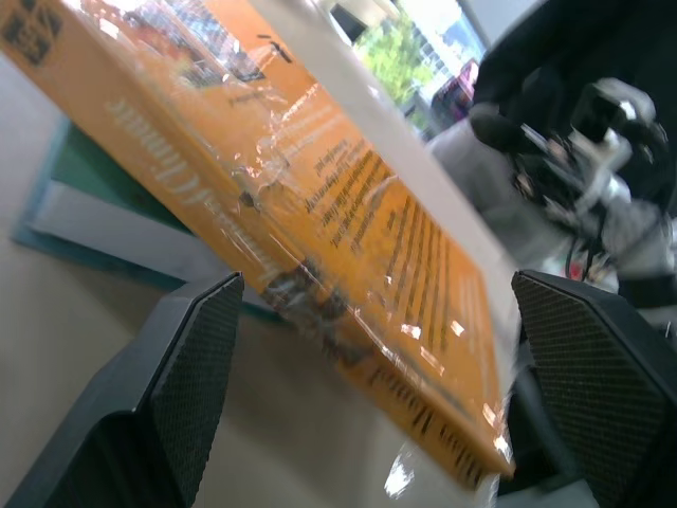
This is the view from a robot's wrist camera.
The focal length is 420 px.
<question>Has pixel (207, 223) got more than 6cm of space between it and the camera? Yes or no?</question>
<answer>yes</answer>
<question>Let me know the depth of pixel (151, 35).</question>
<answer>13.4cm</answer>
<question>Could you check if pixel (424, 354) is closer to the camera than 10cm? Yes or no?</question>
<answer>no</answer>
